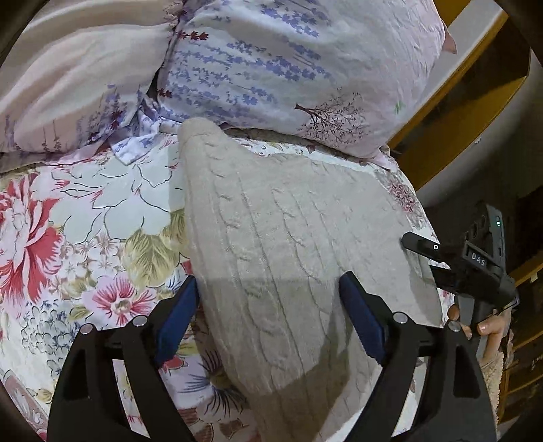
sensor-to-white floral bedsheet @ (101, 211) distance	11.5 cm
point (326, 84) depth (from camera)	19.7 cm
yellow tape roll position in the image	no yellow tape roll visible
